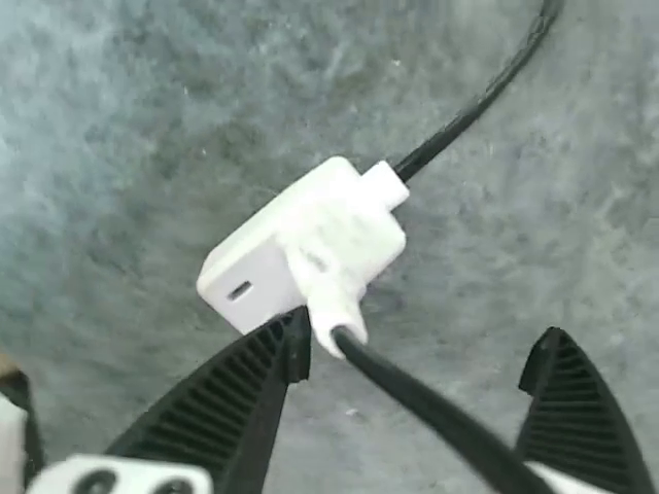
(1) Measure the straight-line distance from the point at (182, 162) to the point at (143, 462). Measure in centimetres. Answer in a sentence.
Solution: They're about 9 cm apart.
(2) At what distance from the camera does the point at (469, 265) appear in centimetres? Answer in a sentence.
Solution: I'd say 14 cm.
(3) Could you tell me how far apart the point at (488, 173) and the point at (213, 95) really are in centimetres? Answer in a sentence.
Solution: That's roughly 8 cm.
